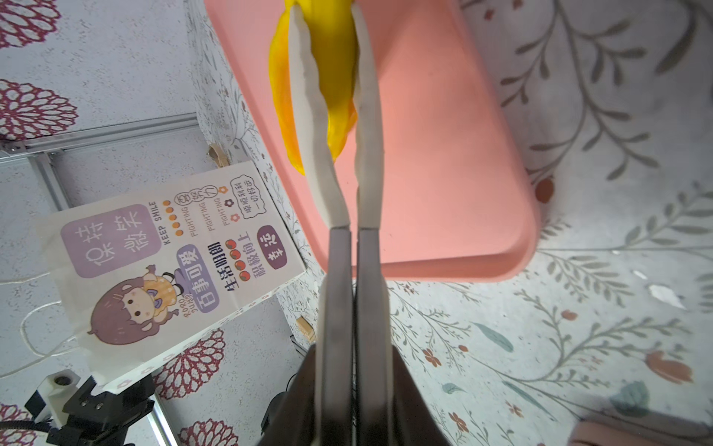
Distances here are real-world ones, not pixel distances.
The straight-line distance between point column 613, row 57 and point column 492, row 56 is 1.6 in.
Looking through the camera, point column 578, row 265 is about 4.4 in away.
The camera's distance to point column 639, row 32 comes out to 3.0 in.
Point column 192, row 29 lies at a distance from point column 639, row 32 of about 23.8 in.
